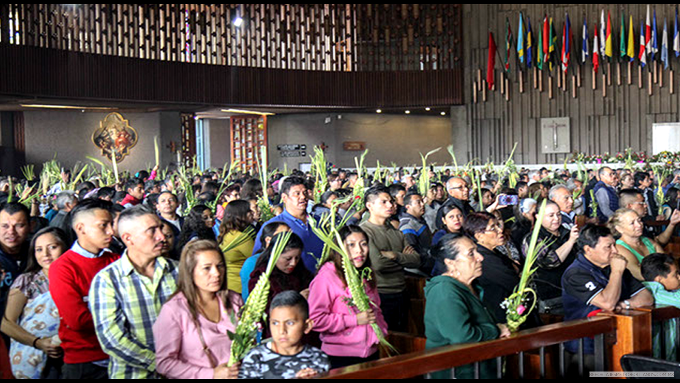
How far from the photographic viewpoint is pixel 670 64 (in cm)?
2159

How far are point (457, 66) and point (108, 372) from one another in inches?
819

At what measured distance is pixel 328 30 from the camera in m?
22.1

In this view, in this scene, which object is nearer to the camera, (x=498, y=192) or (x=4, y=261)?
(x=4, y=261)

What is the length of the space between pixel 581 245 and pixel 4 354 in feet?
9.80

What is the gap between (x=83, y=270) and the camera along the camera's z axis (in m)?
3.44

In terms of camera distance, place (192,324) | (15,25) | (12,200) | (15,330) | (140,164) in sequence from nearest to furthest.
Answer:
(192,324) → (15,330) → (12,200) → (15,25) → (140,164)

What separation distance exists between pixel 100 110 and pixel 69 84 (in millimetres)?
3512

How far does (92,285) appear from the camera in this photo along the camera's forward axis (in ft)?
10.3

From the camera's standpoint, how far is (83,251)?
11.6 feet

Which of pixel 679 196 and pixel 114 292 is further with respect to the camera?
pixel 679 196

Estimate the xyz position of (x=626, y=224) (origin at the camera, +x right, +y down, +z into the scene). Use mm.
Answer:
(1898, 218, 5270)

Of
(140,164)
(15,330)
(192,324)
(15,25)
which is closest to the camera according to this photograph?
(192,324)

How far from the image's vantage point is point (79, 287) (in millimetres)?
3373

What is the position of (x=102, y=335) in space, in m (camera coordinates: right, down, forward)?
(-0.91, 0.55, 3.05)

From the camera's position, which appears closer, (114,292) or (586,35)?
(114,292)

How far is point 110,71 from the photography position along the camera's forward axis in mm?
17391

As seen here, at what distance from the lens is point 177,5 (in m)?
19.0

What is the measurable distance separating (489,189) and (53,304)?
575cm

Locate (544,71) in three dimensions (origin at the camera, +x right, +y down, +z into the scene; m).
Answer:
(5.84, -3.43, 22.77)

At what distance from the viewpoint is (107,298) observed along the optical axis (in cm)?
309

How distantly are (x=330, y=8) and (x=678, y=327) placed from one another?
1910 centimetres

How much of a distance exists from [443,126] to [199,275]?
23.7m
